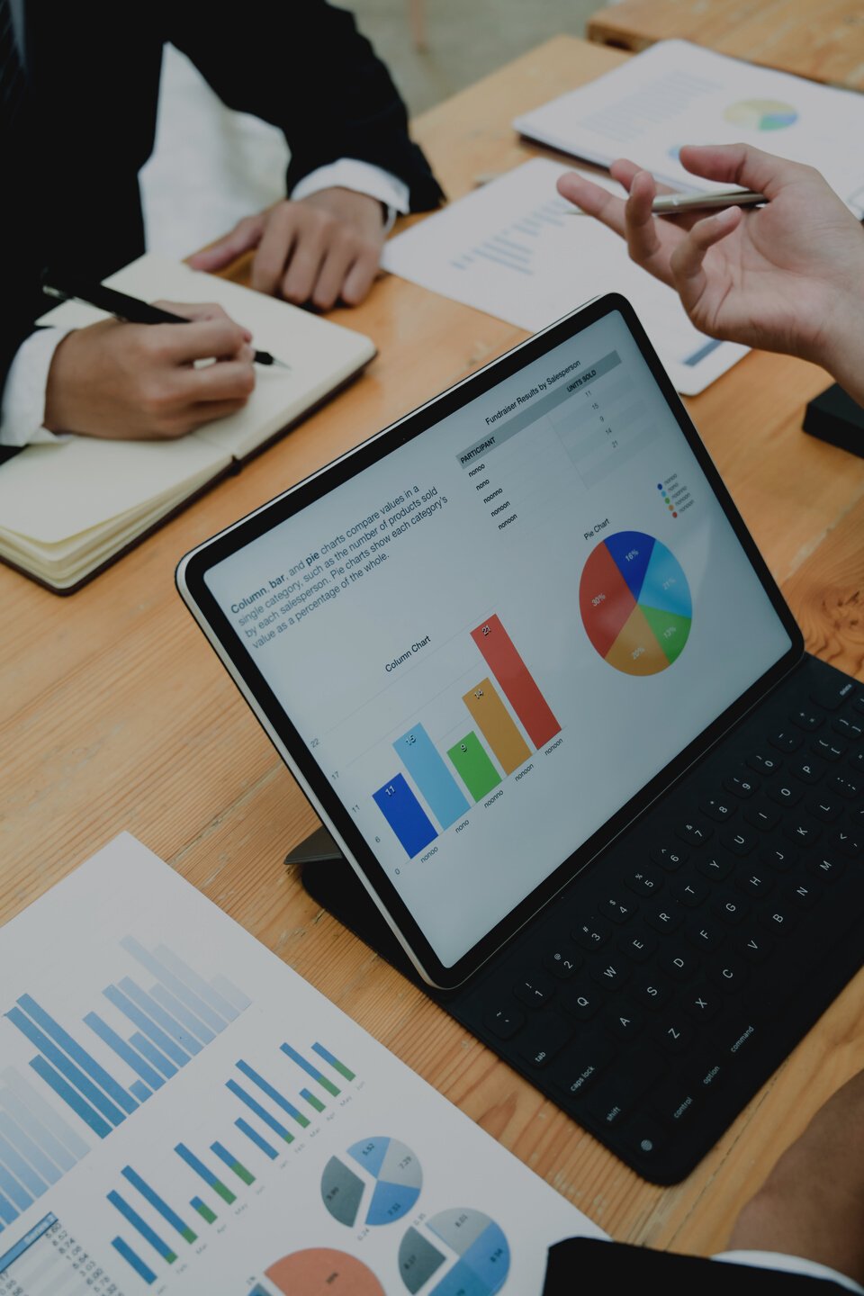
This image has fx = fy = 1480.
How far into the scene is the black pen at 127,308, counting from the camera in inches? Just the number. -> 34.4
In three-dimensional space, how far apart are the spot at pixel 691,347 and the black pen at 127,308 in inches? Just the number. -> 13.7
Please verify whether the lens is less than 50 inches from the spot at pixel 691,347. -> Yep.
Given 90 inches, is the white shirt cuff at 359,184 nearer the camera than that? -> Yep.
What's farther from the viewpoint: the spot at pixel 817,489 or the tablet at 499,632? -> spot at pixel 817,489
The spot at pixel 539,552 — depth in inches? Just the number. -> 26.3
